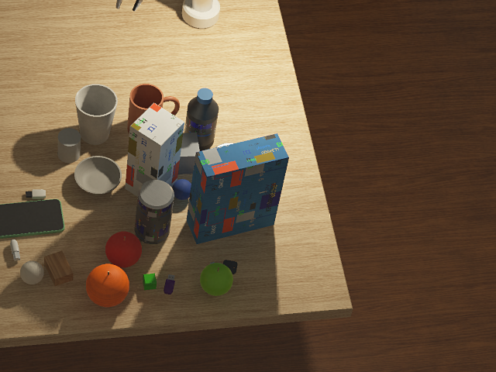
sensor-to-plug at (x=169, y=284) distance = 2.7 m.
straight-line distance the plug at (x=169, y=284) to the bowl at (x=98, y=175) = 0.3 m.
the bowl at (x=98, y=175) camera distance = 2.8 m.
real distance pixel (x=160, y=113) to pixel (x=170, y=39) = 0.4 m.
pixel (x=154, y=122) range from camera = 2.7 m.
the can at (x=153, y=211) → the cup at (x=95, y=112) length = 0.3 m.
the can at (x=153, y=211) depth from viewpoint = 2.7 m.
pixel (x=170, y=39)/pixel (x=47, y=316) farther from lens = Pixel (x=170, y=39).
